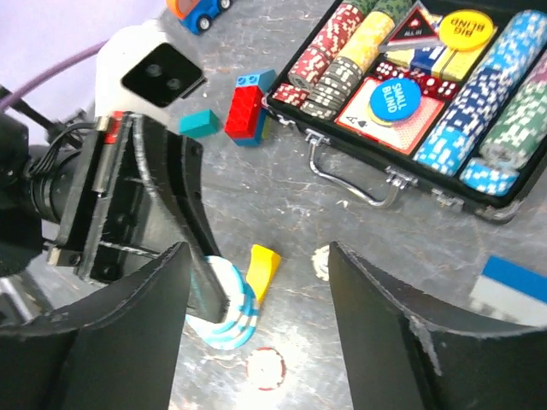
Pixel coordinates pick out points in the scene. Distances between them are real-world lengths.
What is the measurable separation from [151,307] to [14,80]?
2.318 ft

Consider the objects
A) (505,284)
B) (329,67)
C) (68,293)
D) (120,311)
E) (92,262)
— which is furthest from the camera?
(68,293)

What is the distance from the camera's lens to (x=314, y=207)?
415mm

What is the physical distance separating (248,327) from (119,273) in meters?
0.083

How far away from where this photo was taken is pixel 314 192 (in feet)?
1.387

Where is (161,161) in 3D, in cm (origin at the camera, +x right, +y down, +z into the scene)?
(-6.5, -2.5, 21.2)

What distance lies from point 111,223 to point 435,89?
1.110 ft

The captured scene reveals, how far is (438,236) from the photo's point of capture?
355 mm

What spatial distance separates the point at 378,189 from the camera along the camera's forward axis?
0.395 m

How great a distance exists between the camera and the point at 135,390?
0.272 feet

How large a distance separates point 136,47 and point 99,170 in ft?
0.247

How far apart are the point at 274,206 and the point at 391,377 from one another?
0.360 metres

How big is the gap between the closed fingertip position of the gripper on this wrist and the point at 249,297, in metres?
0.047

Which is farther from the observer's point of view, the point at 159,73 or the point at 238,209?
the point at 238,209

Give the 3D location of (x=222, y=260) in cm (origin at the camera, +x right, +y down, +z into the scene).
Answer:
(-2.6, 2.9, 19.1)

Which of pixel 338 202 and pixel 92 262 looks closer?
pixel 92 262

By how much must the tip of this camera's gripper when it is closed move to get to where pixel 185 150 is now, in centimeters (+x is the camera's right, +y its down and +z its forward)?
(-5.1, -5.2, 8.4)

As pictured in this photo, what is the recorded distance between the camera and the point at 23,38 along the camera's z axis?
0.602m

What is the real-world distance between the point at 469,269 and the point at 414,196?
85 mm

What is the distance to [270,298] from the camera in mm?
395

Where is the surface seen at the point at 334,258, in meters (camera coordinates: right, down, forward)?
(0.023, 0.020, 0.139)

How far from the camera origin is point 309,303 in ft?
1.236

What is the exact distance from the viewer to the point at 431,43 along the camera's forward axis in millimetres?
398

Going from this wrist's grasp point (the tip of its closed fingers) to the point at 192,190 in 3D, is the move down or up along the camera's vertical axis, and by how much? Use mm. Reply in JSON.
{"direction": "up", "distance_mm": 27}

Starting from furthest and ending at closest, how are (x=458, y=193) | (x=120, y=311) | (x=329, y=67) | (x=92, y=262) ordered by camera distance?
(x=329, y=67)
(x=458, y=193)
(x=92, y=262)
(x=120, y=311)

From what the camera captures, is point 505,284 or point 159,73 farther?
point 505,284

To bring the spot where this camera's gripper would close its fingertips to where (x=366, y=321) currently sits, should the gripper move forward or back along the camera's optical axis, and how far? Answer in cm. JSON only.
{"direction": "back", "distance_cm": 5.2}
